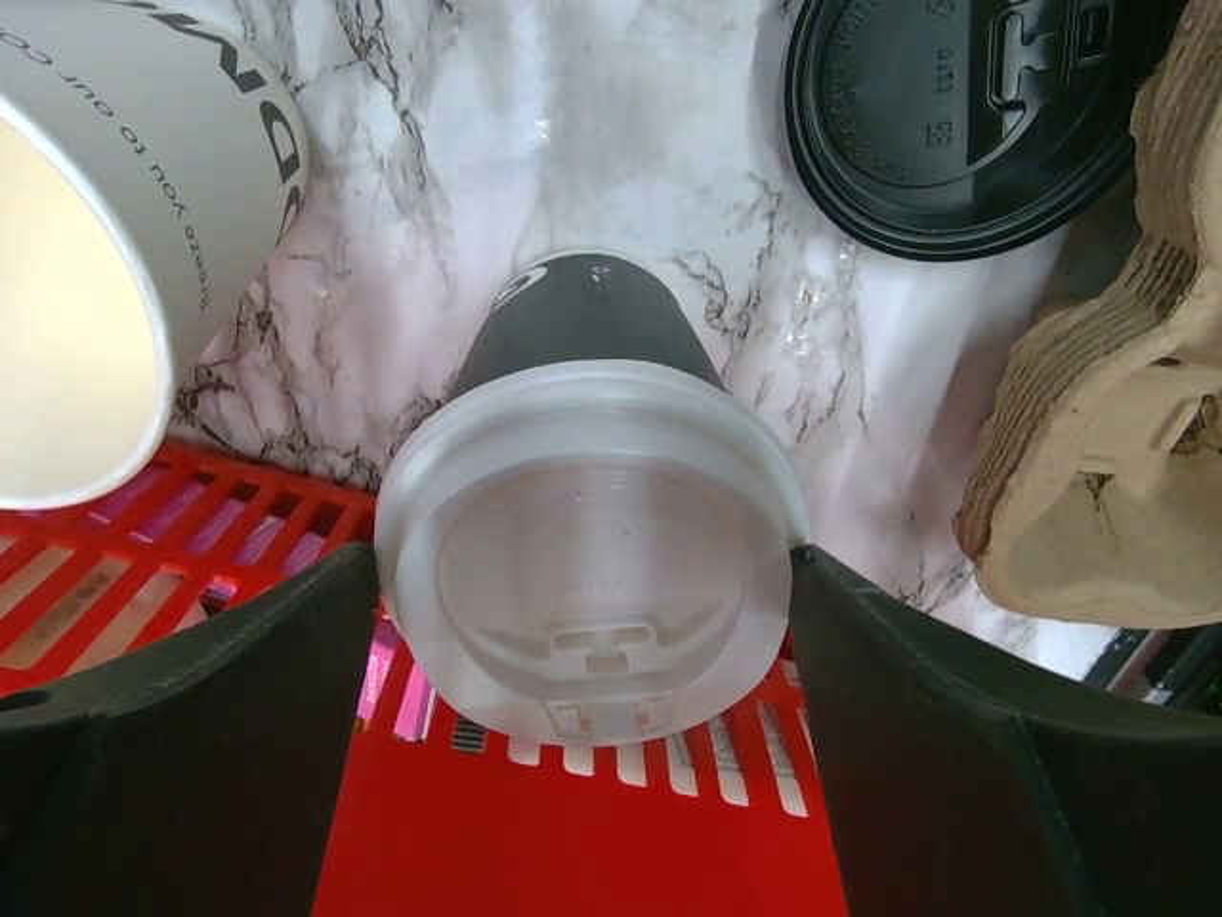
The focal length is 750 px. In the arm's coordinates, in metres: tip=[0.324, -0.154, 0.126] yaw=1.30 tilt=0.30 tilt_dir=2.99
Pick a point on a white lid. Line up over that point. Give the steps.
White lid: at (592, 524)
Spot straight below the gripper: (584, 561)
Error right in the picture ≈ 0.002 m
Error up in the picture ≈ 0.017 m
Picture right, in the arm's axes = (cos(yaw), sin(yaw)) = (cos(1.30), sin(1.30)) = (0.267, 0.964)
Picture up, in the arm's axes = (-sin(yaw), cos(yaw)) = (-0.964, 0.267)
Move = error right · picture right + error up · picture up = 0.002 · (0.267, 0.964) + 0.017 · (-0.964, 0.267) = (-0.016, 0.006) m
New position = tip + move = (0.324, -0.154) + (-0.016, 0.006) = (0.308, -0.148) m
Length of the move = √((-0.016)² + 0.006²) = 0.017 m
Lined up to begin with (within 0.02 m)? 0.017 < 0.02, so yes
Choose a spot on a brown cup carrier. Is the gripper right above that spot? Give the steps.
Brown cup carrier: at (1089, 520)
Spot straight below the gripper: (584, 561)
Error right in the picture ≈ 0.155 m
Error up in the picture ≈ -0.047 m, ignoring height (the point only appears above the landing spot because of the viewpoint)
Picture right, in the arm's axes = (cos(yaw), sin(yaw)) = (cos(1.30), sin(1.30)) = (0.267, 0.964)
Picture up, in the arm's axes = (-sin(yaw), cos(yaw)) = (-0.964, 0.267)
Move = error right · picture right + error up · picture up = 0.155 · (0.267, 0.964) + (-0.047) · (-0.964, 0.267) = (0.087, 0.137) m
New position = tip + move = (0.324, -0.154) + (0.087, 0.137) = (0.411, -0.017) m
Length of the move = √(0.087² + 0.137²) = 0.162 m
Lined up (within 0.02 m)? 0.162 ≥ 0.02, so no
